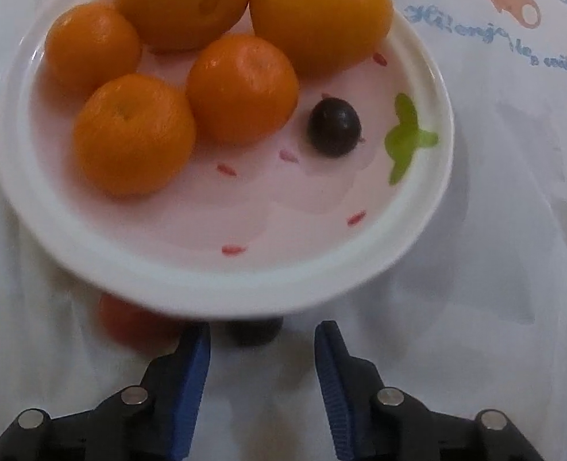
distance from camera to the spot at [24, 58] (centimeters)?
10.9
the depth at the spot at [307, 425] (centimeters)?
11.9
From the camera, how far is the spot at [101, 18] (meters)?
0.105
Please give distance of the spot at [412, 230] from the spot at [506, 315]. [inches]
2.8
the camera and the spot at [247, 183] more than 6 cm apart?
yes
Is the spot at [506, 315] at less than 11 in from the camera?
yes
